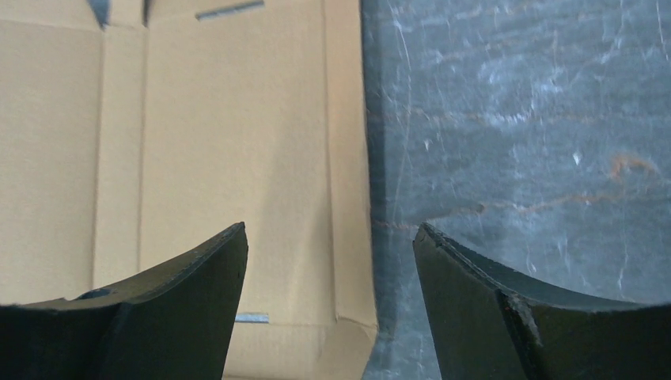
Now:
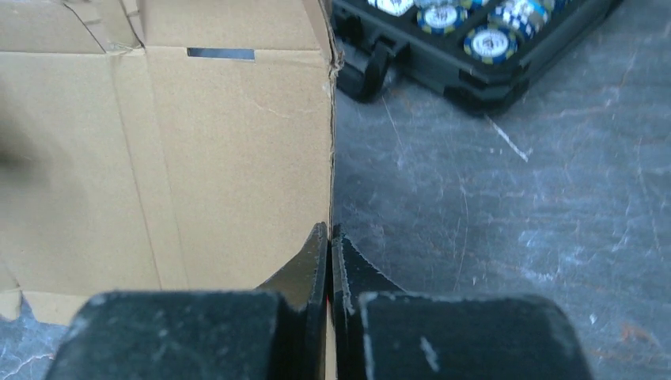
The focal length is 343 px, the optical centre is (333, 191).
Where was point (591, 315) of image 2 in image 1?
[575, 154]
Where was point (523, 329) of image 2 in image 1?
on the gripper
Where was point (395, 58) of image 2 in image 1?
out of view
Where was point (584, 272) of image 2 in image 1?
[565, 101]
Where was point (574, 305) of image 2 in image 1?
[553, 147]
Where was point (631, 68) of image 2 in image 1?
out of view
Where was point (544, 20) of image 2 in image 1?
out of view
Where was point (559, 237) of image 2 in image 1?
[531, 60]
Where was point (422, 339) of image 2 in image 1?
on the gripper
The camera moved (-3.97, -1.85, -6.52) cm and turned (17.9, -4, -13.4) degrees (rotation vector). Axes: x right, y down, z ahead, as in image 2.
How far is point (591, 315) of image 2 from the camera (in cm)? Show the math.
In image 1: (575, 154)
Lens distortion: small
With the camera's turn undone = (575, 154) rotated by (-17.9, 4, 13.4) degrees = (613, 329)
Shift in x = 613 - 591 = 22 px
Pixels from centre = 613 - 333 = 280 px
Depth = (focal length × move right - pixels from centre × move ahead) / shift = (343 × (-3.97) - 280 × (-6.52)) / 22 = (-1361.71 - (-1825.6)) / 22 = 463.89 / 22 = 21.1 cm
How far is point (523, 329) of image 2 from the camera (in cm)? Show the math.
In image 1: it moves with the camera, so can't triangulate
Estimated depth ≈ 3.1 cm
